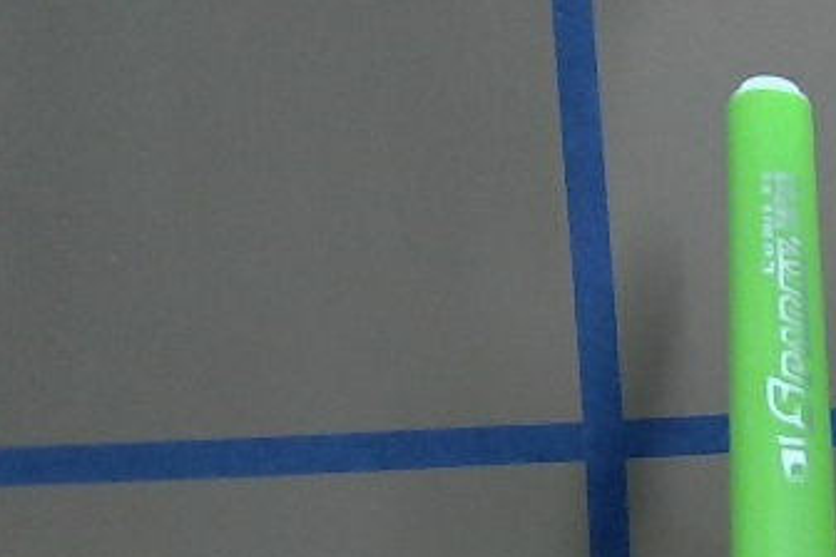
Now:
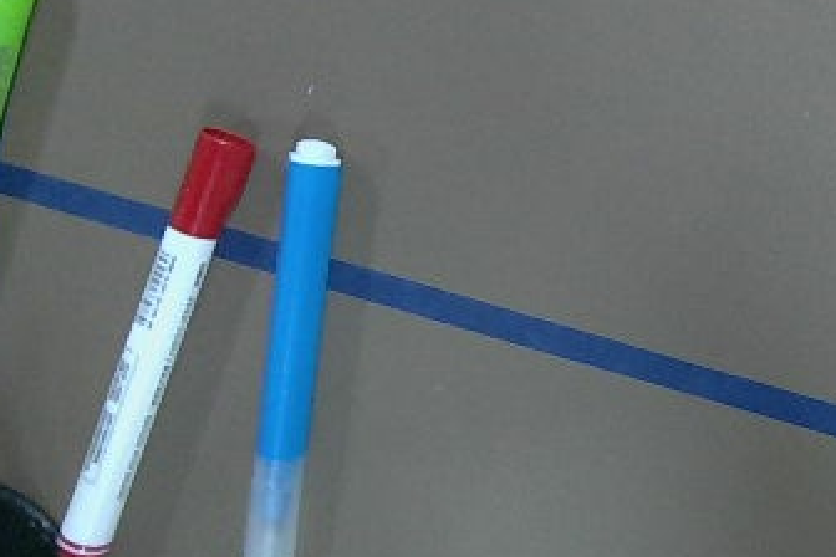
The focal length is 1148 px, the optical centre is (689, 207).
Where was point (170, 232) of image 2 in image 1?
out of view
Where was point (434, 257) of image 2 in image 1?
out of view
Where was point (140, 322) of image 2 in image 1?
out of view
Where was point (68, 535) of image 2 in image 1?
out of view
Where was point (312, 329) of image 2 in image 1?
out of view
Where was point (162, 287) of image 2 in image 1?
out of view
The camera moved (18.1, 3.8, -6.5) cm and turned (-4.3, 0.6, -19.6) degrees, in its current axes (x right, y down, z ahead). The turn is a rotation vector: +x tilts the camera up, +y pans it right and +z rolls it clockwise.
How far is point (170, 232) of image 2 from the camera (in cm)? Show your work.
In image 1: out of view, so can't triangulate
Estimated depth: about 34.4 cm
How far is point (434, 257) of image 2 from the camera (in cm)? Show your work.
In image 1: out of view, so can't triangulate
Estimated depth: about 35.4 cm
